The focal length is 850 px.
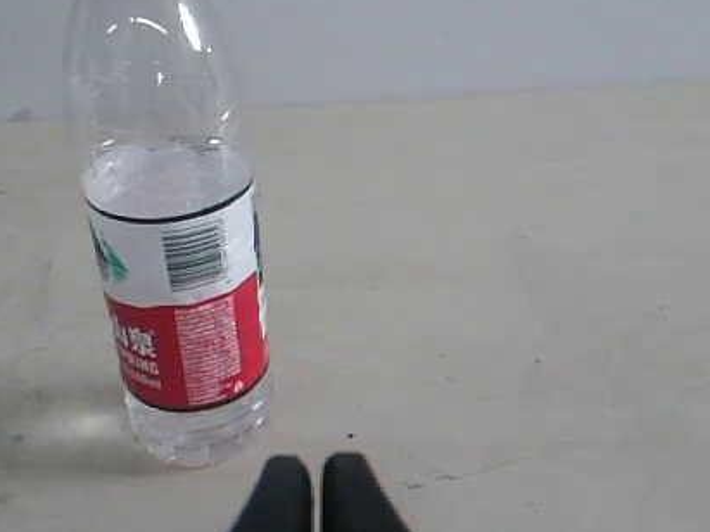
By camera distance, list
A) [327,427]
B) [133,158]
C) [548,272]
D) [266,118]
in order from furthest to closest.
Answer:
[266,118] > [548,272] > [327,427] > [133,158]

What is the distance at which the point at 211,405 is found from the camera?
334 millimetres

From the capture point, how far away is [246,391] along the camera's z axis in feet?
1.116

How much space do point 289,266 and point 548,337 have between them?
14.8cm

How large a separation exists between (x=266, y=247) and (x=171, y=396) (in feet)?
0.591

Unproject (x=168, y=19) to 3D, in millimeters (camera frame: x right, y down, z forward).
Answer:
(-59, -77, 268)

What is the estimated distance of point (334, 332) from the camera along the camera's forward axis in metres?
0.428

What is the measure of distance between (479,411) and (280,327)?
11.3 cm

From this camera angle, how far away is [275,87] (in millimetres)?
658

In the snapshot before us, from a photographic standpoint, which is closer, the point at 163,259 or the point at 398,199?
the point at 163,259

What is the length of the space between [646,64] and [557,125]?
104mm

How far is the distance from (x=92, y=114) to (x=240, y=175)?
0.176ft

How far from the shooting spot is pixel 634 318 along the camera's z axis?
0.431 meters

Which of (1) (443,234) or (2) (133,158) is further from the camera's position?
(1) (443,234)

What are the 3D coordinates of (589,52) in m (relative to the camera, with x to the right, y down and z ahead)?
(0.177, -0.161, 0.659)

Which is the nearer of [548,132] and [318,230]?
[318,230]

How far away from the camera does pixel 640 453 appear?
1.169 ft

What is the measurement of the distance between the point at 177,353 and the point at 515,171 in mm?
318

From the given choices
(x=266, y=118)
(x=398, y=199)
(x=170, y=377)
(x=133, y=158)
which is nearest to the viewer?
(x=133, y=158)

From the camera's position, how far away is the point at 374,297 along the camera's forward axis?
0.452 meters

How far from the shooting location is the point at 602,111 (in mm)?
641

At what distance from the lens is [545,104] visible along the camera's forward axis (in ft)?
2.143

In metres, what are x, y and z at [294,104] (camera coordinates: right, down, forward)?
(-0.047, -0.126, 0.667)
